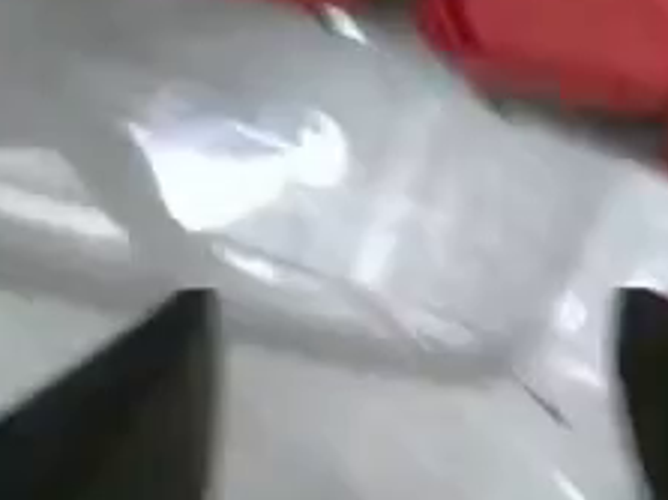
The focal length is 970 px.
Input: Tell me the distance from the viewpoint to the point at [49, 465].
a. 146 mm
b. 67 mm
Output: b.
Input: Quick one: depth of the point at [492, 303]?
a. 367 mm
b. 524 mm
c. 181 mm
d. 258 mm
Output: d.
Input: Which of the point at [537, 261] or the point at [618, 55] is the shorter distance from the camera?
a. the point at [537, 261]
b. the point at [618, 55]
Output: b.
